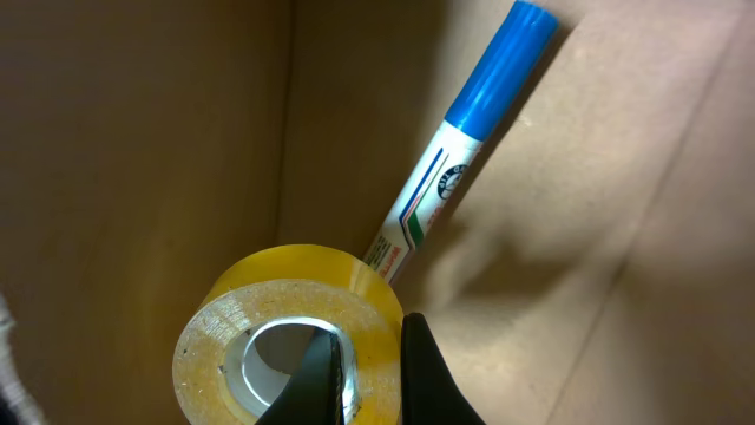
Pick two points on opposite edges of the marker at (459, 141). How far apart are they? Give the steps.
Physical span ≈ 1.4 cm
Edge pixels: (439, 129), (476, 151)
Span in the image = √((476 - 439)² + (151 - 129)²) = 43 px
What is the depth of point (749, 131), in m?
0.113
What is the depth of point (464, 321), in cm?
15.7
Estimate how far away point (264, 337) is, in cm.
9.3
